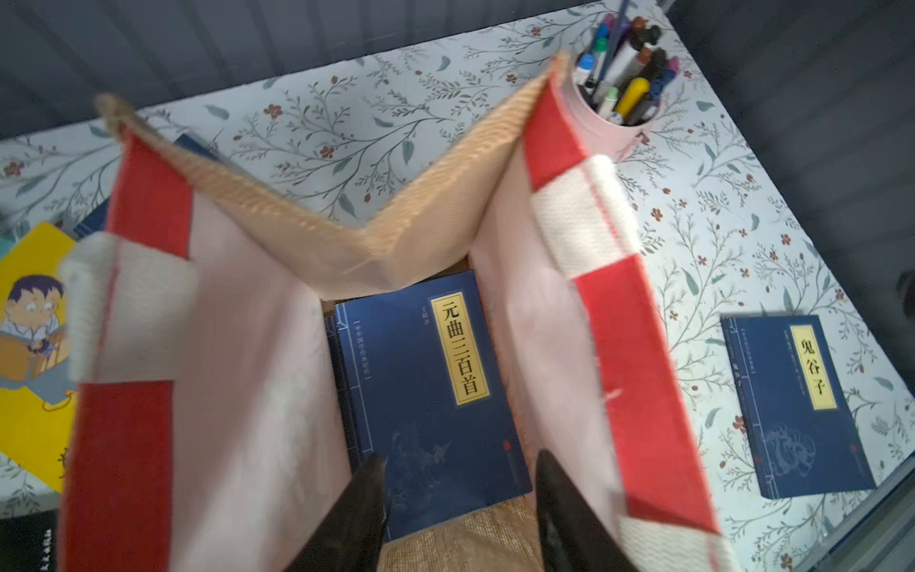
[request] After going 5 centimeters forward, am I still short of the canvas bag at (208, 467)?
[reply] No
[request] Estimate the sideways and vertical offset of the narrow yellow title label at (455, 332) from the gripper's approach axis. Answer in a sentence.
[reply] The sideways and vertical offset from the gripper's axis to the narrow yellow title label at (455, 332) is 0.1 centimeters left and 8.2 centimeters down.
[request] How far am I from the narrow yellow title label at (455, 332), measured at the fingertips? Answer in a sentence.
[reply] The gap between the jaw tips and the narrow yellow title label at (455, 332) is about 20.1 centimeters.
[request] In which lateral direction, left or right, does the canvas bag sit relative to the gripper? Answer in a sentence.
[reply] Horizontally, the canvas bag is offset from the gripper to the left.
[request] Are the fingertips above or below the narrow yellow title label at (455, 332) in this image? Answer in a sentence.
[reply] In the image, the fingertips are below the narrow yellow title label at (455, 332).
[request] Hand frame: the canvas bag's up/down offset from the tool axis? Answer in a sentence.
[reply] Looking through the wrist camera, the vertical separation between the gripper's forward line and the canvas bag is 3.0 centimeters down.
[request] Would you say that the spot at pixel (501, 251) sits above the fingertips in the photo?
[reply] Yes.
